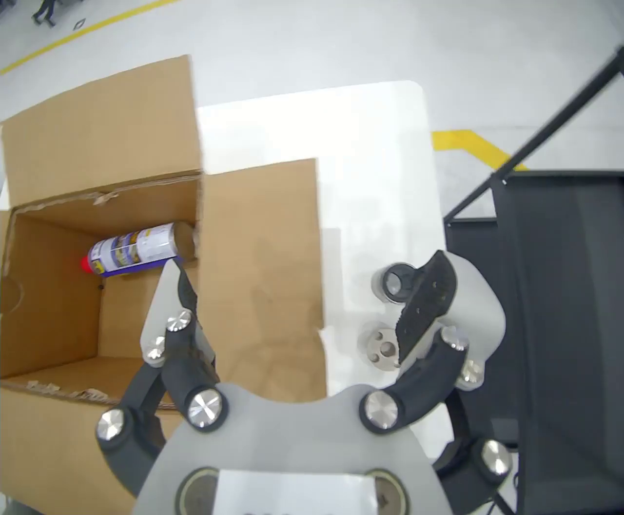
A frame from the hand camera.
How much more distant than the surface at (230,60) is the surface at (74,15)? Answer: 476 mm
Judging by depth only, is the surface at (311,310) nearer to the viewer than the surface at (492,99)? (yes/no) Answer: yes
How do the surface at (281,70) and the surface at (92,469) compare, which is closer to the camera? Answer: the surface at (92,469)
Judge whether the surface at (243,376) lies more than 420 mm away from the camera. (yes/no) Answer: no
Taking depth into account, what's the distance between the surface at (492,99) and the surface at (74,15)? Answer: 3426 mm
